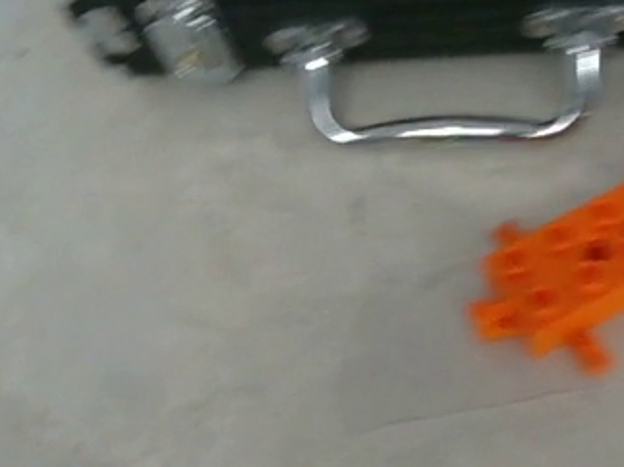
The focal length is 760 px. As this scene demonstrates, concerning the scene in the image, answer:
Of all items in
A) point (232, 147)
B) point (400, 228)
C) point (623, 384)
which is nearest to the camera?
point (623, 384)

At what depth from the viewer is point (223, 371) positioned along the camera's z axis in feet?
0.86

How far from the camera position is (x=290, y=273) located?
0.903 ft

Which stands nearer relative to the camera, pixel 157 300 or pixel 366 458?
pixel 366 458

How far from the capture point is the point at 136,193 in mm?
313

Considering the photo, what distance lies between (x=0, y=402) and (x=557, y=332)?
19.8cm

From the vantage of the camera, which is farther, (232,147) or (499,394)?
(232,147)

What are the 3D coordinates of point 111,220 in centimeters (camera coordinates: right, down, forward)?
(-7.9, -0.4, 31.0)

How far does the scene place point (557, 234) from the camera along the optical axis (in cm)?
23.2

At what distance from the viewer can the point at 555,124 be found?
0.868 ft

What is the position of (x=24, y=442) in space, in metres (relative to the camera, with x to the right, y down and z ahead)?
(-0.101, 0.074, 0.268)

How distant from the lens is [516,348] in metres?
0.24

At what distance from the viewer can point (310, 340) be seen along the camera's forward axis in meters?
0.26

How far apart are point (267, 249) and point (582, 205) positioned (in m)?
0.11

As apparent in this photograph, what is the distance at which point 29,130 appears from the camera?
348 millimetres

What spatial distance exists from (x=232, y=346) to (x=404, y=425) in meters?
0.07

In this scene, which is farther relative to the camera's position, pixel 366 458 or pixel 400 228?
pixel 400 228

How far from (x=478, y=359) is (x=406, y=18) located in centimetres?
12.4

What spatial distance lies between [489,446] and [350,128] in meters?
0.14

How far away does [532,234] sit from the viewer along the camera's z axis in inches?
9.24

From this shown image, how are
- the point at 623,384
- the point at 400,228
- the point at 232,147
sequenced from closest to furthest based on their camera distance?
the point at 623,384, the point at 400,228, the point at 232,147

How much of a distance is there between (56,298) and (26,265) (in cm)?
2.3

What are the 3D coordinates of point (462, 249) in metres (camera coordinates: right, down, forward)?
(0.052, 0.006, 0.261)
